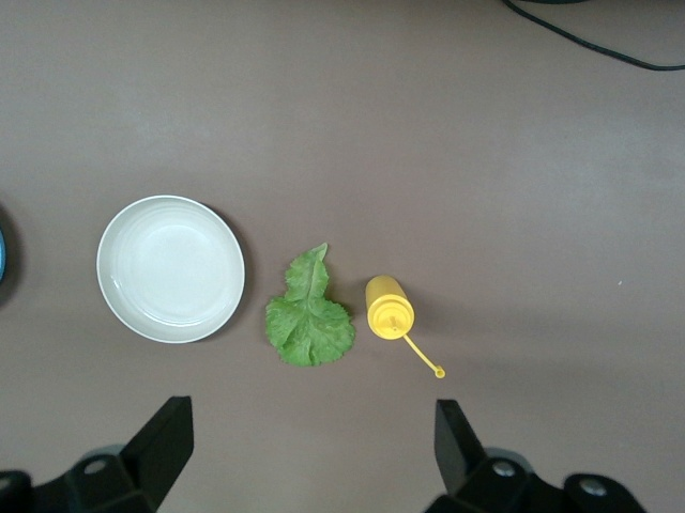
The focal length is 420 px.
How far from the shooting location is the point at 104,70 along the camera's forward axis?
21.16 inches

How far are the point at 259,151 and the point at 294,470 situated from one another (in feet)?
1.50

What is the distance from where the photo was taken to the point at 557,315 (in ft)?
1.84

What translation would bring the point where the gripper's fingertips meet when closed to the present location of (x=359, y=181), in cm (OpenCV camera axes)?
(2.9, -16.1, 38.2)

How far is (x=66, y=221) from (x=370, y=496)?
0.58 metres

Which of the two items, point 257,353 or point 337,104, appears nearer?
point 337,104

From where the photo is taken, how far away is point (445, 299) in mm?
563

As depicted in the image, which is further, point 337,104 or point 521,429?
point 521,429

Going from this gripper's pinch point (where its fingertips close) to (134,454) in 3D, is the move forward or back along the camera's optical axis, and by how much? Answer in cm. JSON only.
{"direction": "back", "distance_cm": 5.0}

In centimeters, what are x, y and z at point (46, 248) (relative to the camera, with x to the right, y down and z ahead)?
(-41.6, -1.4, 57.2)

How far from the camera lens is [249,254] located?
564 millimetres

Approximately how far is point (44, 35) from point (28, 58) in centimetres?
3.7

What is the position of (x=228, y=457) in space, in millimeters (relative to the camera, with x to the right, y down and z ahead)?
(-171, 293, 604)

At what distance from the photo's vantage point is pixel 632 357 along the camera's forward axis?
56.4cm

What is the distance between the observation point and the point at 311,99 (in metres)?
0.53

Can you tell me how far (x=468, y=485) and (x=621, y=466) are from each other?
65.3cm

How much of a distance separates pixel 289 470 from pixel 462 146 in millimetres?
517

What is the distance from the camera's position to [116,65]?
1.760ft

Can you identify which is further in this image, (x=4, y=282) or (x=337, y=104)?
(x=4, y=282)

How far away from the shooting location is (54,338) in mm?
589

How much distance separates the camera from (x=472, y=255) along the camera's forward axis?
1.816 ft

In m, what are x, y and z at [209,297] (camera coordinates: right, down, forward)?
(-0.186, 0.054, 0.568)

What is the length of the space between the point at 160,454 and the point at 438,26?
55.6 centimetres

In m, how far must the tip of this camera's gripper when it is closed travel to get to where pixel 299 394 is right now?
0.45

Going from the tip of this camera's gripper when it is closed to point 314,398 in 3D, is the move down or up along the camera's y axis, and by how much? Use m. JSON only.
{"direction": "down", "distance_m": 0.139}
